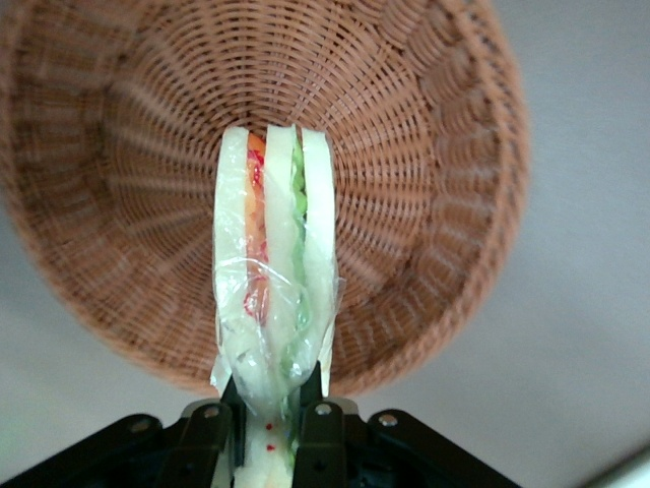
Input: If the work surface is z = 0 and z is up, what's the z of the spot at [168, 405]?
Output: 0.0 cm
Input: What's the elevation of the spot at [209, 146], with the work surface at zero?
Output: 1.6 cm
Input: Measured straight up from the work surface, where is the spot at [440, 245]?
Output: 3.1 cm
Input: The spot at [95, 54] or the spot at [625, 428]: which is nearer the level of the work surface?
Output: the spot at [625, 428]
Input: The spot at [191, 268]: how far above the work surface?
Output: 1.6 cm
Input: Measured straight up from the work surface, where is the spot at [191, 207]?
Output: 1.6 cm
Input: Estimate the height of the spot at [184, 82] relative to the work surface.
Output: 1.6 cm
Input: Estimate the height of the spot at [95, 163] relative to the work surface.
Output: 1.6 cm
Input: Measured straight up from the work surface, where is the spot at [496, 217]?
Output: 6.0 cm
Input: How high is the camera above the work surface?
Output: 26.3 cm
